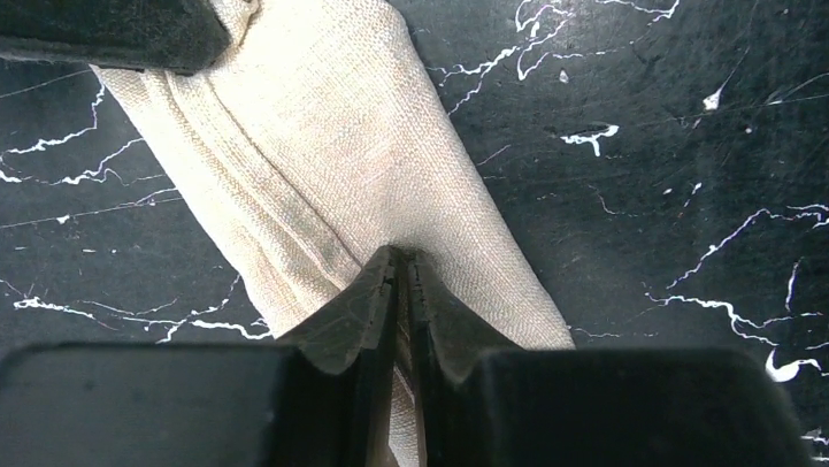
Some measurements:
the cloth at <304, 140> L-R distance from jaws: left 2.7 centimetres
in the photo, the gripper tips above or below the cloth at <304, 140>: below
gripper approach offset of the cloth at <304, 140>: 1.9 centimetres
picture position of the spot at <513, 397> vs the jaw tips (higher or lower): lower
